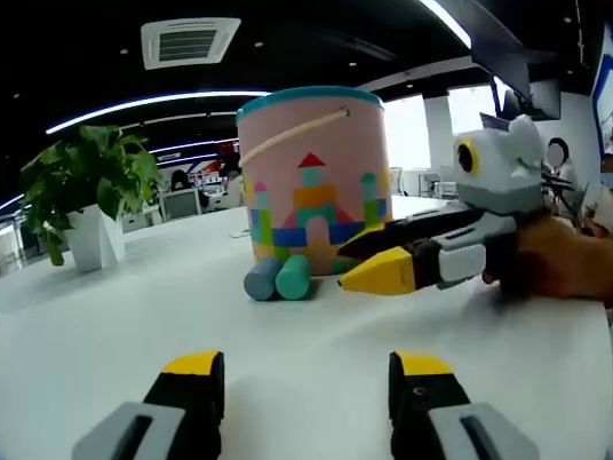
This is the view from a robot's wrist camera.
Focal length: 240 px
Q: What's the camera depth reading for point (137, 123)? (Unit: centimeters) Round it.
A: 393
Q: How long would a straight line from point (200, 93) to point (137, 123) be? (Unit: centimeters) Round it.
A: 200
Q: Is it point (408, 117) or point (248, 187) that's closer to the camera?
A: point (248, 187)
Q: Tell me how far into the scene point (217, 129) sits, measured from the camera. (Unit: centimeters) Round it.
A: 529
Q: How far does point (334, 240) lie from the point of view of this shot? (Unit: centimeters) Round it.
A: 25
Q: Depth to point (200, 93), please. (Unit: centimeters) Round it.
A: 327
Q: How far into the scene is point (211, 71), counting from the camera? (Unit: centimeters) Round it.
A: 286
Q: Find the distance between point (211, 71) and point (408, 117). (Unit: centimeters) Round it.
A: 394
